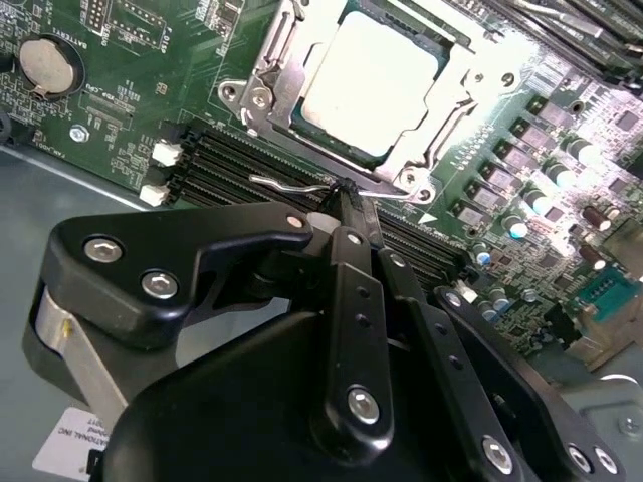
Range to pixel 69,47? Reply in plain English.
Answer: Looking through the camera, pixel 69,47 is about 0.153 m away.
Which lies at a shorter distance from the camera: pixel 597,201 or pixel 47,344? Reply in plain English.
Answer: Of pixel 597,201 and pixel 47,344, nearest the camera position is pixel 47,344.
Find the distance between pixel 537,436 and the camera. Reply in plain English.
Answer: Measured from the camera, pixel 537,436 is 0.085 m away.
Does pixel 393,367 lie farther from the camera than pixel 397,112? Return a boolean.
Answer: false
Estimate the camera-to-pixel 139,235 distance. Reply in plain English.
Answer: The range from the camera to pixel 139,235 is 0.082 m.
